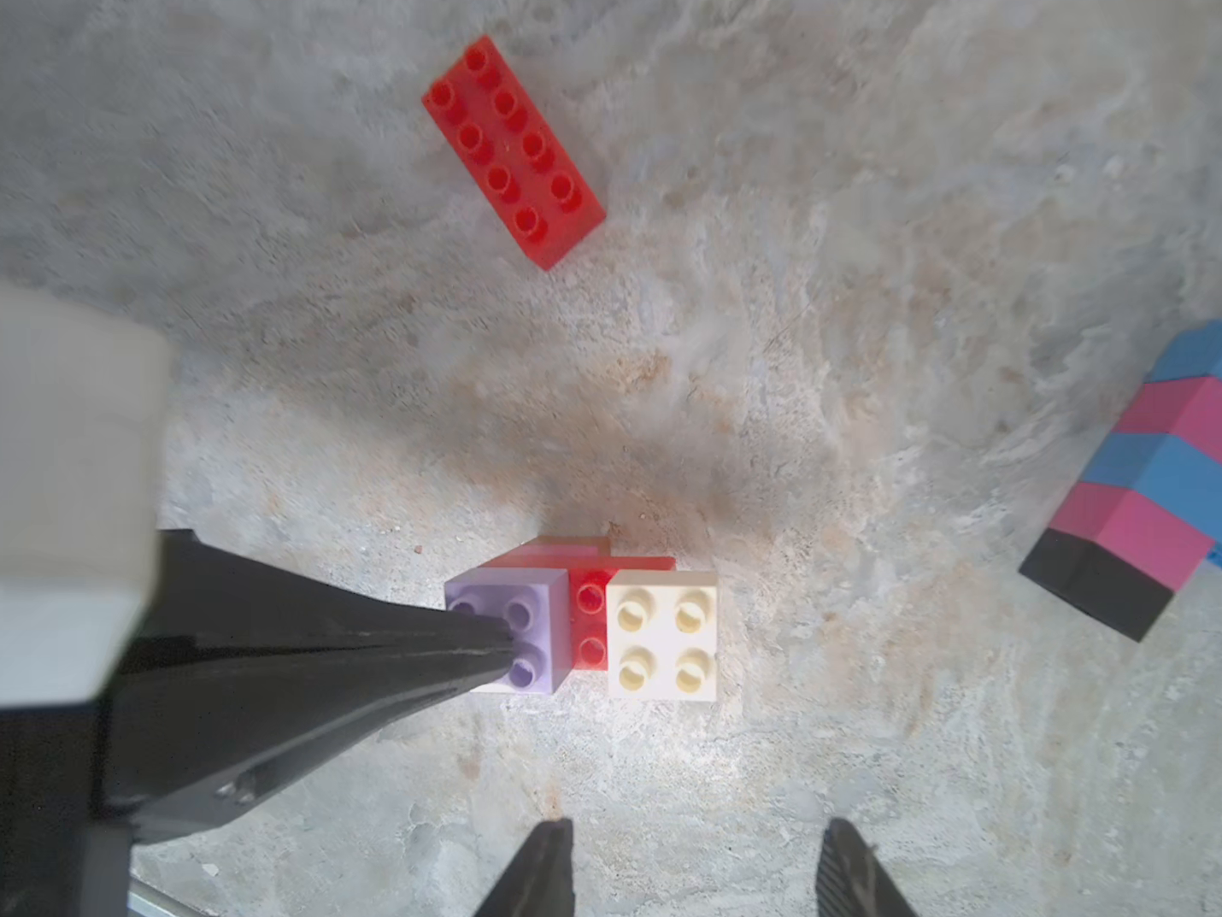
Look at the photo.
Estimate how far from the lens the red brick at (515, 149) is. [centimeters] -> 20.4 cm.
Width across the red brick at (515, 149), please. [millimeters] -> 32 mm.
